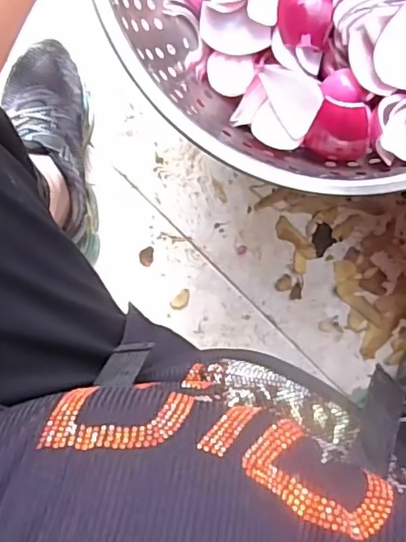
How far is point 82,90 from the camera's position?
0.646 meters

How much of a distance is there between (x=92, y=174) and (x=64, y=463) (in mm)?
532

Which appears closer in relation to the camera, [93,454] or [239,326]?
[93,454]

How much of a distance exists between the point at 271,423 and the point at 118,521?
72 mm

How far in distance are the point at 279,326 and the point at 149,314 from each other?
0.158 m

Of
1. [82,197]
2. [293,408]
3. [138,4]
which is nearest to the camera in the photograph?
[293,408]

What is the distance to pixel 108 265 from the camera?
0.697 meters

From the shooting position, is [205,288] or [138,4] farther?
[205,288]

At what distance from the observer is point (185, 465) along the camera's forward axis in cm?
20.0

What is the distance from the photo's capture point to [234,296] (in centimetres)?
69.5

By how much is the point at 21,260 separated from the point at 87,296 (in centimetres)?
6.6

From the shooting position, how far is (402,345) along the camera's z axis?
0.688m

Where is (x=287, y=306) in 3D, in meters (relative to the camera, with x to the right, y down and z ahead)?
(0.103, 0.041, 0.692)

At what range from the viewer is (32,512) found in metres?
0.180

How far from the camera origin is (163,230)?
0.688 metres

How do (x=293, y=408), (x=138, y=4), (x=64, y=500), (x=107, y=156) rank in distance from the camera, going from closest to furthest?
(x=64, y=500), (x=293, y=408), (x=138, y=4), (x=107, y=156)

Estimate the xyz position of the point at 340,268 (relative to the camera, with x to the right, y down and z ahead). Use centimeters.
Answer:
(16.6, -0.4, 68.2)

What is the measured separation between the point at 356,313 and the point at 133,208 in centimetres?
29.8

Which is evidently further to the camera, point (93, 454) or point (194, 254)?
point (194, 254)

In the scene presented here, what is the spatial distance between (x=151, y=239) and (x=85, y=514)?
52.0cm

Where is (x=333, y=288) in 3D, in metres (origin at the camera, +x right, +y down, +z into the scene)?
(0.157, 0.020, 0.684)

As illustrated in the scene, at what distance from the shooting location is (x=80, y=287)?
1.194 feet

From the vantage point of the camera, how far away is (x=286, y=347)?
0.701 meters
